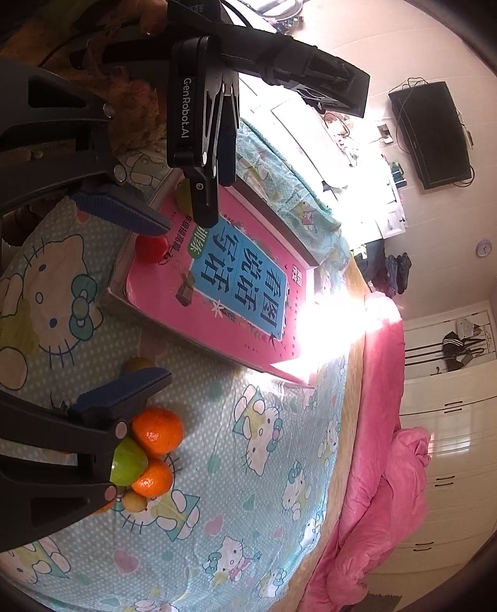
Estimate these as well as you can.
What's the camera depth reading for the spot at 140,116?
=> 17.5 centimeters.
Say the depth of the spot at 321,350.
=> 42.7 centimeters.
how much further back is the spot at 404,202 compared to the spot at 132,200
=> 125.9 centimeters.
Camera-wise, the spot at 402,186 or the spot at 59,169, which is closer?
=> The spot at 59,169.
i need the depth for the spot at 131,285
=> 17.8 centimeters.
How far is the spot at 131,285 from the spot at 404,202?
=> 203.5 centimeters.
